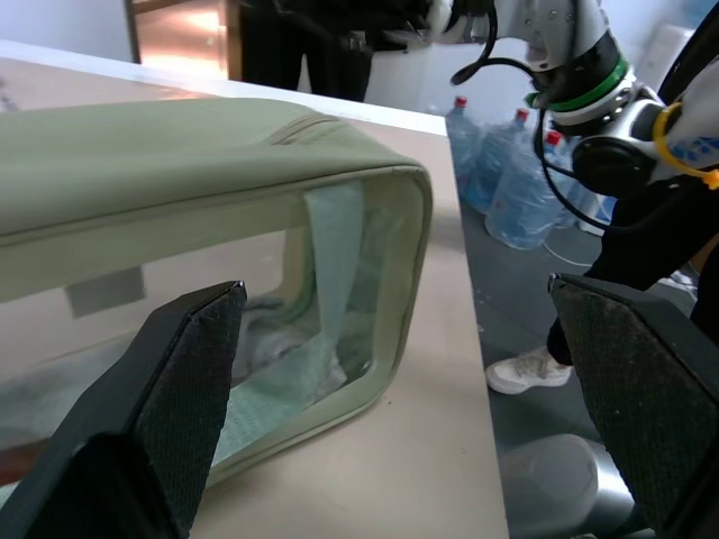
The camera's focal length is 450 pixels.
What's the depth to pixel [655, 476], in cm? ~6.7 cm
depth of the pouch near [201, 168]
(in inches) ~5.3 in
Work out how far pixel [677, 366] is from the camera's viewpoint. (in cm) ~6.4 cm
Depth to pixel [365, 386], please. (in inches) ~9.9 in
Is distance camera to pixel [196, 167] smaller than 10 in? yes
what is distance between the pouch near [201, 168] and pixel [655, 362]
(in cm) ~12.4 cm
